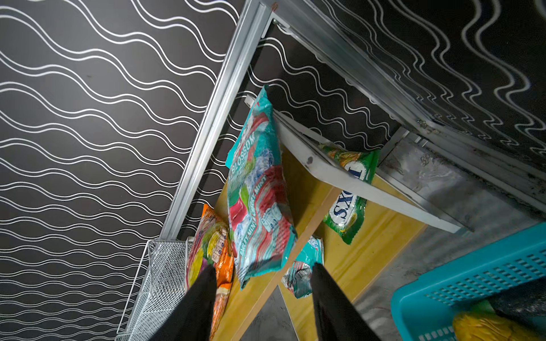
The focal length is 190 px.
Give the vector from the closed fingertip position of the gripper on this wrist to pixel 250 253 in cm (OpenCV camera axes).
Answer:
(-1.1, 2.3, 7.6)

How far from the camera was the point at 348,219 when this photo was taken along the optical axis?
0.29m

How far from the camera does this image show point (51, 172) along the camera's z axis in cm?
31.6

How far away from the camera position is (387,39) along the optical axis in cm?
20.5

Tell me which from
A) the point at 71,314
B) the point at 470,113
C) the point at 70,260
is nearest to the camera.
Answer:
the point at 470,113

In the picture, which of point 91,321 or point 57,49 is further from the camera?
point 91,321

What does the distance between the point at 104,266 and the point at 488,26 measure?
701 millimetres

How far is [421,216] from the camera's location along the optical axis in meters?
0.20

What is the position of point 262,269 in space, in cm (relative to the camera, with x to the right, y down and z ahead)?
(-0.2, 7.9, 15.5)

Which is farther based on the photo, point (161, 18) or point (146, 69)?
point (146, 69)

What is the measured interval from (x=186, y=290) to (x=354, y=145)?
0.43 meters

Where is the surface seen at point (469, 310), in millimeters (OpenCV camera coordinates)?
(294, 195, 274)

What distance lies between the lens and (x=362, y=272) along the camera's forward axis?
0.27m

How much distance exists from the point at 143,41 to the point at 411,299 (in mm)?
497

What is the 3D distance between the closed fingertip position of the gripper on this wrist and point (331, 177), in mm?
73

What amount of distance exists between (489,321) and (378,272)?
13.9 centimetres

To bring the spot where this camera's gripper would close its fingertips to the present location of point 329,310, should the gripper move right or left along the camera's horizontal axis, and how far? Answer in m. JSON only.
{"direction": "right", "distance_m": 0.026}

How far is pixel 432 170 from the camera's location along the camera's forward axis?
1.200ft

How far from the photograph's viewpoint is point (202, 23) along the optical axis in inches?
10.09

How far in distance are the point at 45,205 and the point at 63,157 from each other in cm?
11.6

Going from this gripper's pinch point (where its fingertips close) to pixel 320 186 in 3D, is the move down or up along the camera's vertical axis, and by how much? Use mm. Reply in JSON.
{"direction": "up", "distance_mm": 35}

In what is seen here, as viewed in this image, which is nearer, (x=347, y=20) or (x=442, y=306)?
(x=347, y=20)

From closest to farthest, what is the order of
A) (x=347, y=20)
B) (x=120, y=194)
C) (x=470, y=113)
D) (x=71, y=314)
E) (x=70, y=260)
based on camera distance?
(x=347, y=20), (x=470, y=113), (x=120, y=194), (x=70, y=260), (x=71, y=314)

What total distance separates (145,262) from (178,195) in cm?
28.2

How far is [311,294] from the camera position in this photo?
33.4cm

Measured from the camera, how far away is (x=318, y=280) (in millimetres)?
87

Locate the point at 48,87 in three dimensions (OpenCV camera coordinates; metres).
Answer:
(-0.287, -0.098, 0.254)
